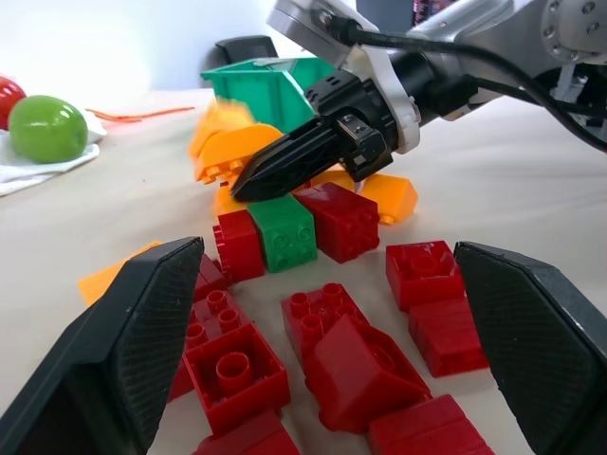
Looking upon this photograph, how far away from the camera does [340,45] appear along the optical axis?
0.201 metres

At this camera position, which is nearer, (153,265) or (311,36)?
(153,265)

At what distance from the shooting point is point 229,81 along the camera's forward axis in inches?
18.53

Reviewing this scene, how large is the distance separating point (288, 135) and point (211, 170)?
0.053 m

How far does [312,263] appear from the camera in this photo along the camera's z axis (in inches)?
8.64

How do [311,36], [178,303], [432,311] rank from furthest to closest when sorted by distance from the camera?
[311,36]
[432,311]
[178,303]

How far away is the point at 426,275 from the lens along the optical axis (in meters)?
0.170

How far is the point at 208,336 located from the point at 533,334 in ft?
0.381

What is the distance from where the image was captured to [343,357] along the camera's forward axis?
12.8 cm

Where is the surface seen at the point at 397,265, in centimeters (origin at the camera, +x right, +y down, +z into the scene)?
(4.5, 1.7, 17.7)

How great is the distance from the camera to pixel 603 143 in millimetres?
225

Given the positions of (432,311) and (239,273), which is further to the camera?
(239,273)

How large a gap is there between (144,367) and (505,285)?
0.242ft

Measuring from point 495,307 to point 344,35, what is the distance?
160 mm

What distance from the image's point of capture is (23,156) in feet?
1.280

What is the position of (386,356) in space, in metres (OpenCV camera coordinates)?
(0.031, 0.047, 0.138)

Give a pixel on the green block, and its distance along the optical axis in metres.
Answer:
(286, 232), 0.204 metres

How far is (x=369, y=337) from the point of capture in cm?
14.3
